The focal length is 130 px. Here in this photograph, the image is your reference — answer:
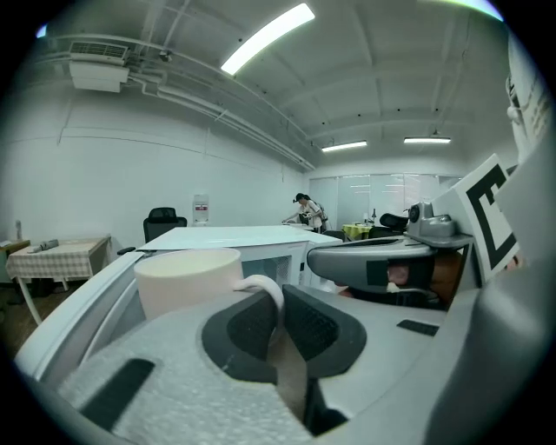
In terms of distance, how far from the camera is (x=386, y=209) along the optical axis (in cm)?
329.8

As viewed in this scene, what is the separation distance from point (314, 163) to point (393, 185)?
109.18 inches

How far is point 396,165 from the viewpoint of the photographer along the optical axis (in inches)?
117.73

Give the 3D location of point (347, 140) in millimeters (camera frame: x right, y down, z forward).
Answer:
(2279, -2667, 3671)

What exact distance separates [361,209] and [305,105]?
337.5 centimetres

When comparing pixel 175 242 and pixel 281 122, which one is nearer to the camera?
pixel 175 242

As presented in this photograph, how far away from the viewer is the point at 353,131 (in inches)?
125.26

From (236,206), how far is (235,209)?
6.1 centimetres

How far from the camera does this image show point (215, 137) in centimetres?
219.0

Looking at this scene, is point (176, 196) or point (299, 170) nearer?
point (176, 196)

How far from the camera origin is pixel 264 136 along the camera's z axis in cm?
259.2

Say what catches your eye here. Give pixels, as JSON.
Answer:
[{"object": "thin handle", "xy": [276, 293]}]

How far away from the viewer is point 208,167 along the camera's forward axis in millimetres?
2188

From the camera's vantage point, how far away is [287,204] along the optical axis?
4109 millimetres

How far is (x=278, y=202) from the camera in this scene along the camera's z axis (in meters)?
3.76

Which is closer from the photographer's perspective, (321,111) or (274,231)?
(274,231)

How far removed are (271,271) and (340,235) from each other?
1.68 m

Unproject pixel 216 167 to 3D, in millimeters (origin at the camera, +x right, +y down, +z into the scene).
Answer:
(-1186, -1032, 2303)
